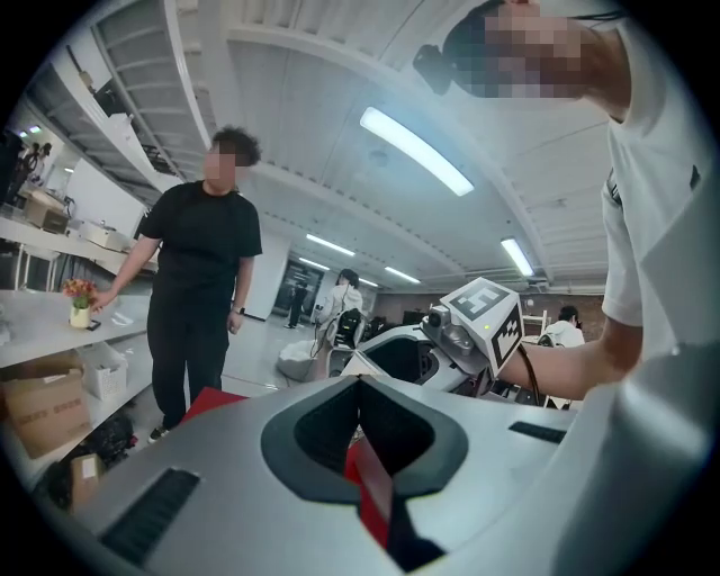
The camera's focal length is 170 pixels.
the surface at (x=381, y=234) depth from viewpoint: 3.64 m
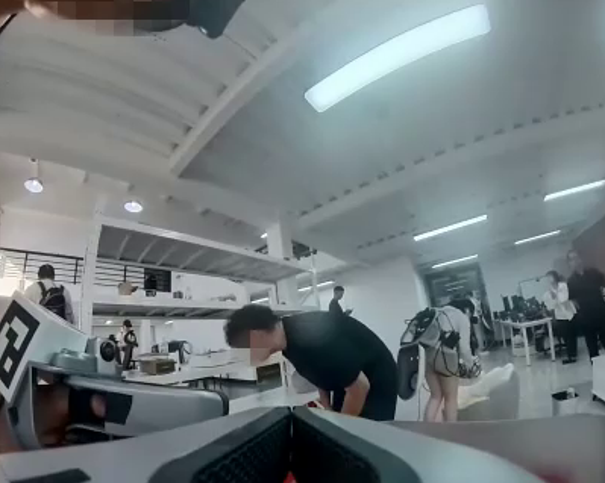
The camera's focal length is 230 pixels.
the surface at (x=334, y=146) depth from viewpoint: 2.37 m
